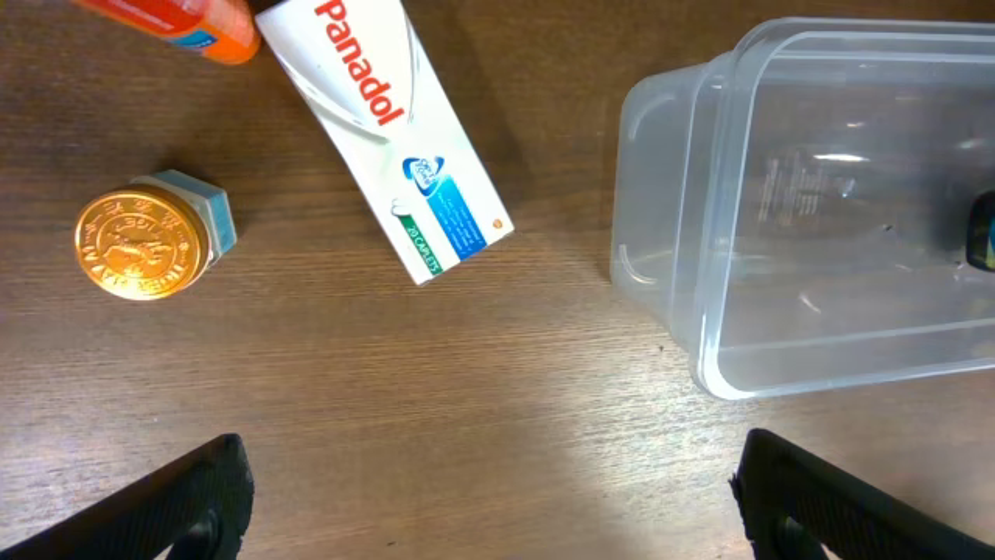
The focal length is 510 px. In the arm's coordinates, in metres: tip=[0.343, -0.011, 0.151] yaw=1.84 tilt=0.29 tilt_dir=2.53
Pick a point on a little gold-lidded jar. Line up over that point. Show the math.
Little gold-lidded jar: at (153, 227)
Going straight down, the gripper lands at: (428, 275)
Offset right in the image ≈ -0.095 m
Offset up in the image ≈ 0.029 m
Image right, in the arm's axes = (cos(yaw), sin(yaw)) = (cos(1.84), sin(1.84)) = (-0.266, 0.964)
Image up, in the arm's axes = (-sin(yaw), cos(yaw)) = (-0.964, -0.266)
Move = offset right × image right + offset up × image up = -0.095 × (-0.266, 0.964) + 0.029 × (-0.964, -0.266) = (-0.003, -0.099) m
Goal = tip + move = (0.343, -0.011) + (-0.003, -0.099) = (0.340, -0.110) m
Length of the move = √((-0.003)² + (-0.099)²) = 0.099 m
Already lined up (within 0.02 m)? 0.099 ≥ 0.02, so no
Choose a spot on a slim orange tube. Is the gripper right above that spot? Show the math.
Slim orange tube: at (205, 25)
Going straight down, the gripper lands at: (428, 275)
Offset right in the image ≈ -0.066 m
Offset up in the image ≈ 0.090 m
Image right, in the arm's axes = (cos(yaw), sin(yaw)) = (cos(1.84), sin(1.84)) = (-0.266, 0.964)
Image up, in the arm's axes = (-sin(yaw), cos(yaw)) = (-0.964, -0.266)
Move = offset right × image right + offset up × image up = -0.066 × (-0.266, 0.964) + 0.090 × (-0.964, -0.266) = (-0.069, -0.088) m
Goal = tip + move = (0.343, -0.011) + (-0.069, -0.088) = (0.274, -0.099) m
Length of the move = √((-0.069)² + (-0.088)²) = 0.112 m
Lined up (within 0.02 m)? 0.112 ≥ 0.02, so no
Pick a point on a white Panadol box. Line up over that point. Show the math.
White Panadol box: at (344, 41)
Going straight down, the gripper lands at: (428, 275)
Offset right in the image ≈ -0.029 m
Offset up in the image ≈ 0.094 m
Image right, in the arm's axes = (cos(yaw), sin(yaw)) = (cos(1.84), sin(1.84)) = (-0.266, 0.964)
Image up, in the arm's axes = (-sin(yaw), cos(yaw)) = (-0.964, -0.266)
Move = offset right × image right + offset up × image up = -0.029 × (-0.266, 0.964) + 0.094 × (-0.964, -0.266) = (-0.083, -0.053) m
Goal = tip + move = (0.343, -0.011) + (-0.083, -0.053) = (0.260, -0.064) m
Length of the move = √((-0.083)² + (-0.053)²) = 0.098 m
Already lined up (within 0.02 m)? 0.098 ≥ 0.02, so no
